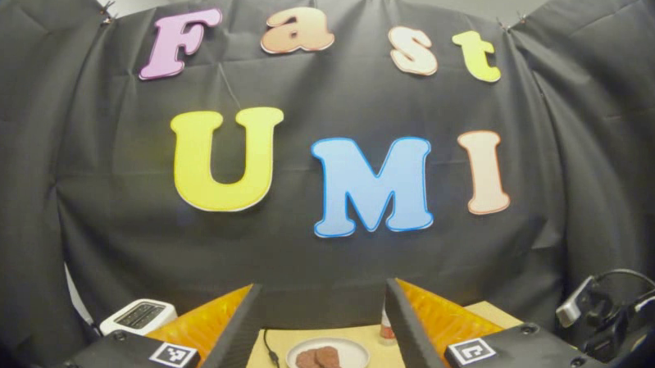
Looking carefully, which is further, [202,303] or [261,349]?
[202,303]

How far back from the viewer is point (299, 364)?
0.507 meters

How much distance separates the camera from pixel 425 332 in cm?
8.7

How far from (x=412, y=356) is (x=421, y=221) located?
69.8cm

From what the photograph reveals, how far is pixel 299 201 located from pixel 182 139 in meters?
0.405

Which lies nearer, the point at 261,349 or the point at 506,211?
the point at 261,349

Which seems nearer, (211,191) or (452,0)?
(211,191)

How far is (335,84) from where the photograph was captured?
73.8 centimetres

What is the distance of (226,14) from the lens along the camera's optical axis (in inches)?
28.73

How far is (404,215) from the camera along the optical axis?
28.68 inches

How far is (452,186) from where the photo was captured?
744mm

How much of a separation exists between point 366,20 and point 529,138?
0.798 meters

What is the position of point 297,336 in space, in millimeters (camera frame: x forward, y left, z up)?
(665, 86, -527)

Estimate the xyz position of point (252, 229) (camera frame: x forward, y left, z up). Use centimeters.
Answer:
(70.3, 21.0, -14.8)

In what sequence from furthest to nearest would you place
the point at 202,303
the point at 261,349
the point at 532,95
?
the point at 532,95, the point at 202,303, the point at 261,349

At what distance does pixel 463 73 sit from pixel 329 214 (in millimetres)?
740

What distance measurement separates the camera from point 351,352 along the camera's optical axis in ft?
1.847

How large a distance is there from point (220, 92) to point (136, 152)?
350 millimetres

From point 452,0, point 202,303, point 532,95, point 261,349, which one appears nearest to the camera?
point 261,349

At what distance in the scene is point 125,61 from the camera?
65.8 centimetres

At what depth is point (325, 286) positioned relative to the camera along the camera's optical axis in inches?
28.32

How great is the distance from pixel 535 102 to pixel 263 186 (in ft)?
3.631

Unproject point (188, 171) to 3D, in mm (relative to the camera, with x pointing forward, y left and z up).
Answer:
(681, 399, 36)
